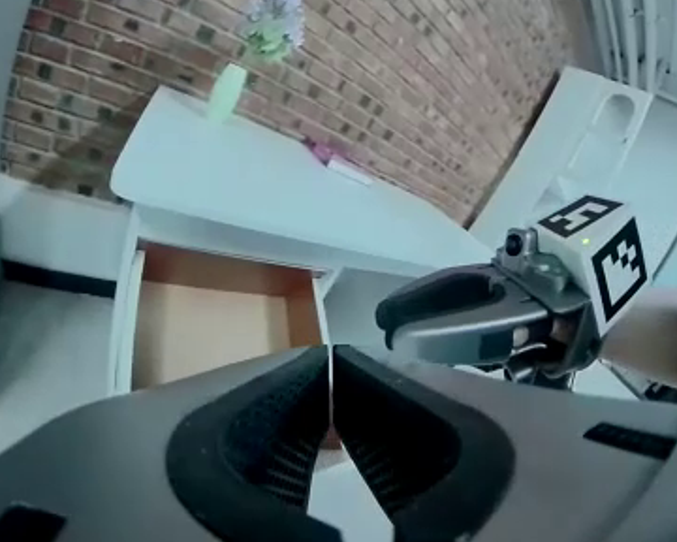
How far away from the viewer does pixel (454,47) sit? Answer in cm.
93.1 cm
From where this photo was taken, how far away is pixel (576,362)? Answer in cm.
15.7 cm
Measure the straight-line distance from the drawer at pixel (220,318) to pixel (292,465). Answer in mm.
441 mm
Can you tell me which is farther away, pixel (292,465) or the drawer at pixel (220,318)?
the drawer at pixel (220,318)
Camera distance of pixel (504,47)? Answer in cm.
104.5 cm
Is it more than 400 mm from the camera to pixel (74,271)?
yes
